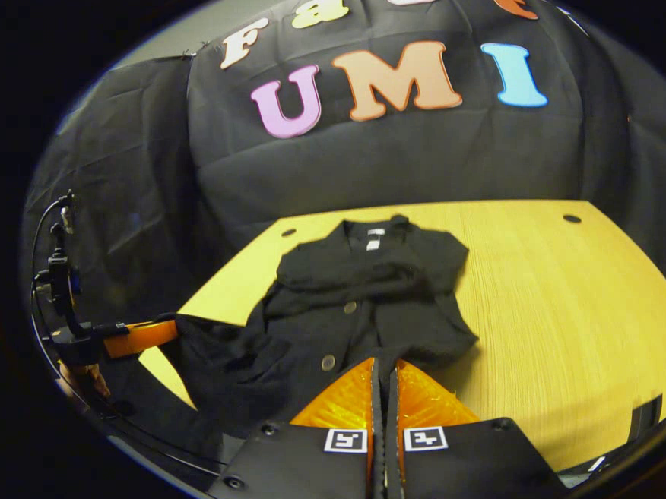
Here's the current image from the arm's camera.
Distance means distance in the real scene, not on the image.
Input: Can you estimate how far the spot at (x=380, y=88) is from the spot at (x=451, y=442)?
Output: around 34.8 inches
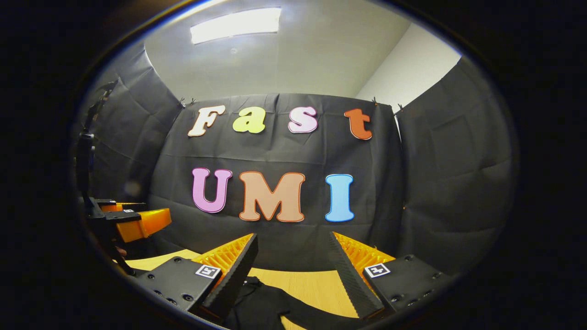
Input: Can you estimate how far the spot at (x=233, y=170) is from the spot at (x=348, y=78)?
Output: around 93.0 inches
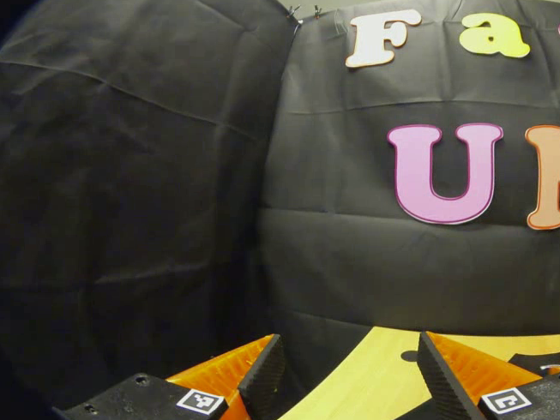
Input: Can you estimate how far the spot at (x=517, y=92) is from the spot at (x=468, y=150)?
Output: around 9.9 inches
